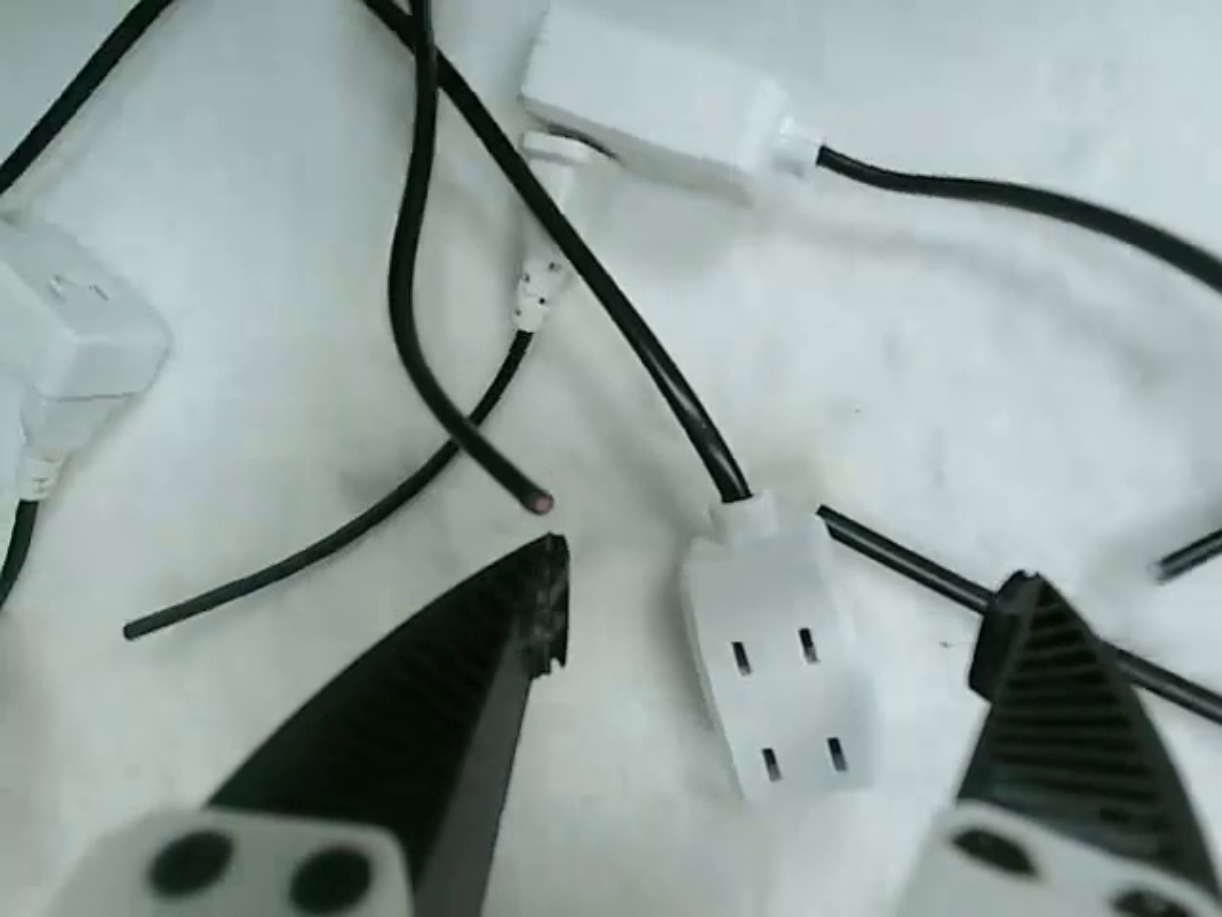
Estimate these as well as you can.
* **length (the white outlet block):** 5.8 centimetres
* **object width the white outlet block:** 3.1 centimetres
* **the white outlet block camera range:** 16.4 centimetres
